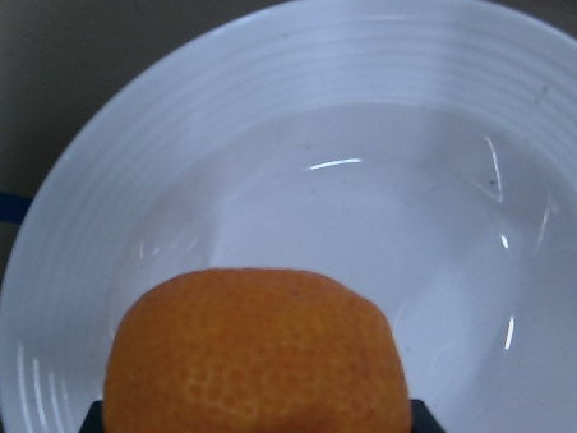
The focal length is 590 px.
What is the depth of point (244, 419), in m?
0.119
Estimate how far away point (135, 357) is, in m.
0.132
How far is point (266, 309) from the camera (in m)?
0.134
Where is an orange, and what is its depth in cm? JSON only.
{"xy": [262, 400], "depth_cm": 12.0}
